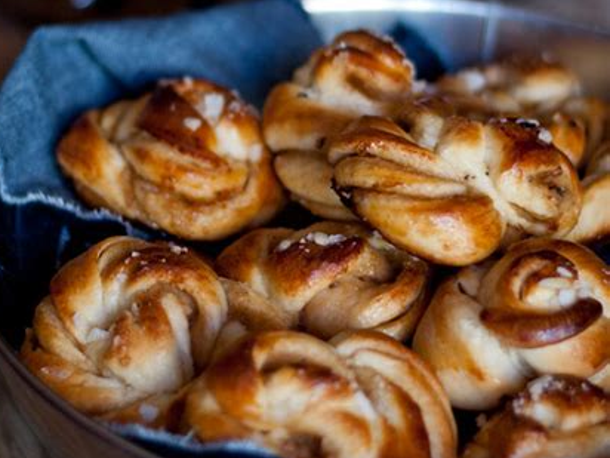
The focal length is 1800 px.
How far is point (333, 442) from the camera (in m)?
0.576
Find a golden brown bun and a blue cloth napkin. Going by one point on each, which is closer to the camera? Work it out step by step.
Golden brown bun: pixel (332, 414), depth ≈ 57.6 cm
Blue cloth napkin: pixel (125, 71), depth ≈ 75.0 cm
Depths: 57.6 < 75.0
Closer to the camera: golden brown bun
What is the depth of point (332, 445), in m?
0.577
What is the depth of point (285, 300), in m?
0.632
